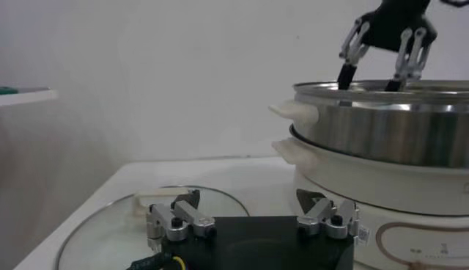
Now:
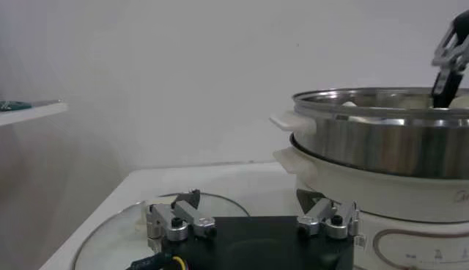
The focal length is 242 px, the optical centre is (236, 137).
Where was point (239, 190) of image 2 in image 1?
[235, 184]
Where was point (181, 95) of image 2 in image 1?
[177, 86]
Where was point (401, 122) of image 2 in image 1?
[408, 107]
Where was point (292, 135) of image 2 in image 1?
[292, 126]
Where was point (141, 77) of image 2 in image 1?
[135, 66]
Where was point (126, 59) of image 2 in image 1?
[120, 48]
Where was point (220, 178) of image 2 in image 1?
[215, 172]
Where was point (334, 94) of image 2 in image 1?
[336, 86]
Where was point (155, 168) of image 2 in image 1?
[149, 161]
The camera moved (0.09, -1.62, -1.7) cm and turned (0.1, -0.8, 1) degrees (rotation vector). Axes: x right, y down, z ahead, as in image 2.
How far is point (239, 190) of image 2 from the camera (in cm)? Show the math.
In image 1: (235, 184)
Lens distortion: small
With the camera's turn undone = (235, 184) rotated by (-0.1, 0.8, -1) degrees = (239, 184)
Parallax in y = 184 - 190 = -6 px, too small to triangulate
Depth ≈ 54.7 cm
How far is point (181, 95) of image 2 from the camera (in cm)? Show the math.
In image 1: (177, 86)
Lens distortion: small
With the camera's turn undone = (177, 86) rotated by (-0.1, 0.8, -1) degrees = (180, 88)
Parallax in y = 88 - 95 = -7 px, too small to triangulate
Depth ≈ 64.9 cm
